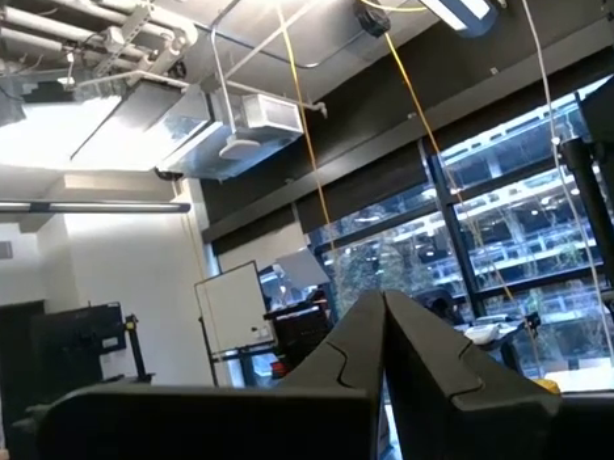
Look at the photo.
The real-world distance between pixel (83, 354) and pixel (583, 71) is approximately 12.5 ft.
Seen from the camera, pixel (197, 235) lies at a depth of 16.5 ft.
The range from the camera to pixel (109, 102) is 10.3 ft.
